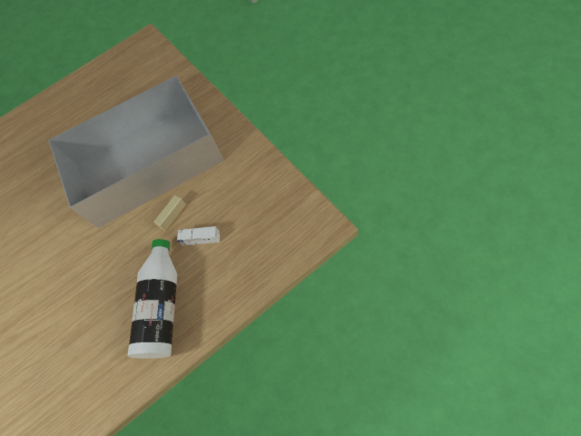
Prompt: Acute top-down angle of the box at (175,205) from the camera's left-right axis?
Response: 58 deg

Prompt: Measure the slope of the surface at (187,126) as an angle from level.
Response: 0 deg

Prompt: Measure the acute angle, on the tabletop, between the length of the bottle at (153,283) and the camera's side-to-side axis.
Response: 87 deg

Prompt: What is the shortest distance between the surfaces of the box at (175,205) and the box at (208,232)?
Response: 0.035 m

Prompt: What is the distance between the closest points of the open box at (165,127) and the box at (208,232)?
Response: 0.104 m

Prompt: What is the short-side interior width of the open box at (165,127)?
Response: 0.166 m

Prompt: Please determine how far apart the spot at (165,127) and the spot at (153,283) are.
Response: 0.363 m

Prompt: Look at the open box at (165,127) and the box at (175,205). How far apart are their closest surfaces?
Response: 0.034 m

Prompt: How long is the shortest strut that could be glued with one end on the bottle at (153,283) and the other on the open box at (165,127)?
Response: 0.106 m

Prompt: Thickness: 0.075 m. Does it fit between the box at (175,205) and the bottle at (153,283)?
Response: no

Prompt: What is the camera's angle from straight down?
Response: 27 deg

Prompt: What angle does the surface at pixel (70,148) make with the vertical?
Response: 0 deg

